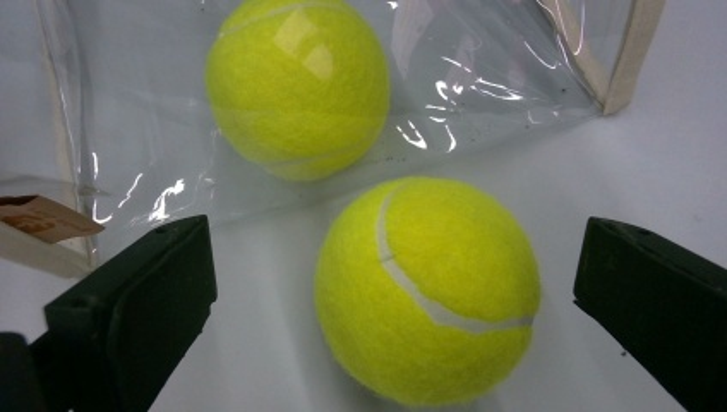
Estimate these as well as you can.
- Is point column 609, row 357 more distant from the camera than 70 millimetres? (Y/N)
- Y
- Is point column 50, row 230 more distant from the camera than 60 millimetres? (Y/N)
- Y
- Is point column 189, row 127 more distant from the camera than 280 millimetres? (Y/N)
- N
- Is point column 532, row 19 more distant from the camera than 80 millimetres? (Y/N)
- Y
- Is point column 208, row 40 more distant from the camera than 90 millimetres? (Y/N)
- Y
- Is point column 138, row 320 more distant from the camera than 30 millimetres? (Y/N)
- Y
